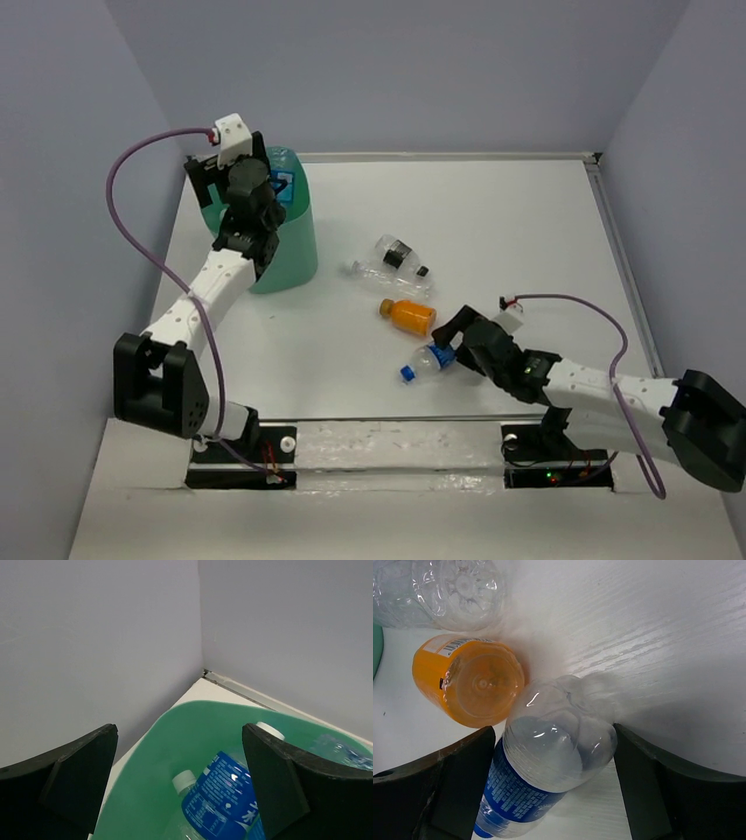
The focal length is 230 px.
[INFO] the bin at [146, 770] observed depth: 23.7 cm
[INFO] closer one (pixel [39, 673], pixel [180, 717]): pixel [180, 717]
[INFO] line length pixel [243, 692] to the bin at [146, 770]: 40.8 cm
